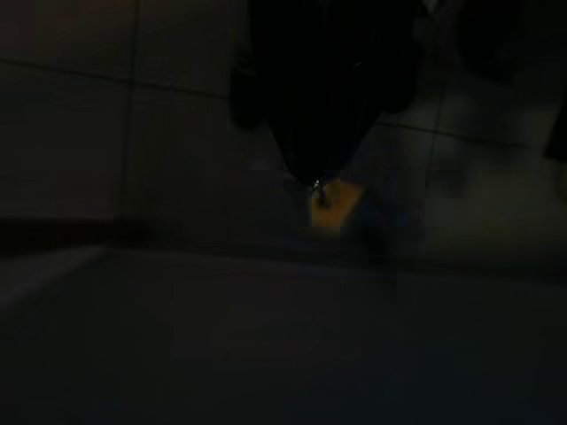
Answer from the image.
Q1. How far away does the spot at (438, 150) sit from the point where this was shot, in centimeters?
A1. It's about 74.5 cm away.

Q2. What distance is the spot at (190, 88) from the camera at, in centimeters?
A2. It's about 63.2 cm away.

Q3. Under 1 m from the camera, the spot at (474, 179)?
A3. yes

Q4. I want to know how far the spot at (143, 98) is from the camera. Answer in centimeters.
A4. 63.3 cm from the camera.

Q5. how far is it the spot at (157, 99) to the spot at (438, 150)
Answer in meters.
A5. Approximately 0.572 m.

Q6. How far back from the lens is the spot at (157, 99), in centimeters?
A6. The spot at (157, 99) sits about 63.3 cm away.

